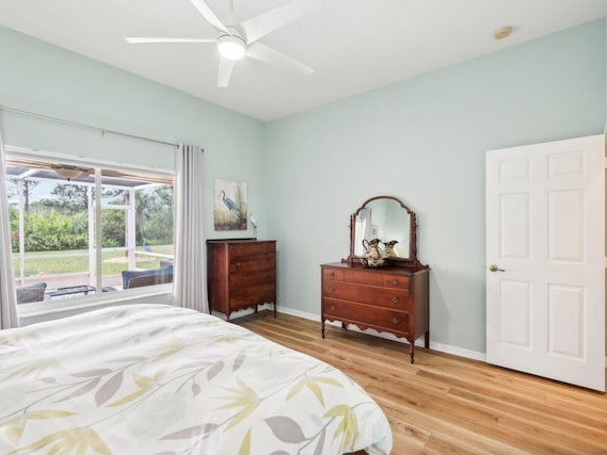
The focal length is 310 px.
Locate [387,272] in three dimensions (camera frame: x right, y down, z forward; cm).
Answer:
(84, 45, 313)

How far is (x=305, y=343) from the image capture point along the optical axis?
3.44 m

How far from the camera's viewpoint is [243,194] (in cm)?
456

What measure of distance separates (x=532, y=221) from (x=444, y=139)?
114cm

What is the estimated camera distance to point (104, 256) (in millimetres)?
3294

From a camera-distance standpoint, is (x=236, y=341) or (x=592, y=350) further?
(x=592, y=350)

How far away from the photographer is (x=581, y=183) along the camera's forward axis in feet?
8.04

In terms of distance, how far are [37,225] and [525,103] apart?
4.54 meters

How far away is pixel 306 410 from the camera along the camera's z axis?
109 centimetres

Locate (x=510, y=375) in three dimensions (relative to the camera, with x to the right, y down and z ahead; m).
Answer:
(1.78, 1.27, 2.69)

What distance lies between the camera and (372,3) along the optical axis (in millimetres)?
2314

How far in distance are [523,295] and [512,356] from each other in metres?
0.55

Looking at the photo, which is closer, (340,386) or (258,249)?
(340,386)

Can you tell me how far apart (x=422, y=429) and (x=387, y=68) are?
10.5 ft

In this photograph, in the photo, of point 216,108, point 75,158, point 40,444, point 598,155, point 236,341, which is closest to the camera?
point 40,444

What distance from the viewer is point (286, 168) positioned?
4622 millimetres

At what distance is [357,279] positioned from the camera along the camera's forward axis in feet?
10.9

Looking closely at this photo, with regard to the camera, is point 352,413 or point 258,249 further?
point 258,249

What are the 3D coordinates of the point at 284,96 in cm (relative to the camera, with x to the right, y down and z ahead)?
(-24, -164, 391)

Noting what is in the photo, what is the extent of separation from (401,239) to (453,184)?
2.54 ft

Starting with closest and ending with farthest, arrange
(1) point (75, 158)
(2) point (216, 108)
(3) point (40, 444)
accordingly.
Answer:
(3) point (40, 444)
(1) point (75, 158)
(2) point (216, 108)

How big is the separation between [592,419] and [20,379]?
3.19 meters

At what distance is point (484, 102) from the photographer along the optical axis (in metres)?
2.99
